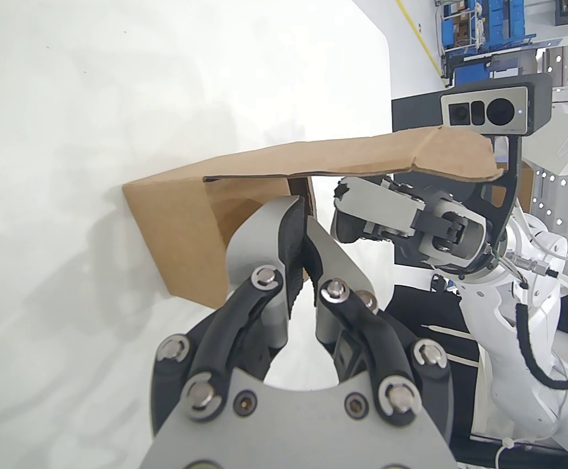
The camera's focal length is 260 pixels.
1. From the camera's point of view, which is nearer: the point at <369, 46> or the point at <484, 15>?
A: the point at <484, 15>
B: the point at <369, 46>
B: the point at <369, 46>
2. How far is the point at <98, 110> from where the picture was taken?
A: 10.6 inches
B: 5.8 inches
C: 3.2 inches
B: 5.8 inches
3. Could you estimate how far the point at <276, 124> is from the camera?
A: 5.1 inches
B: 10.5 inches
C: 21.4 inches
B: 10.5 inches
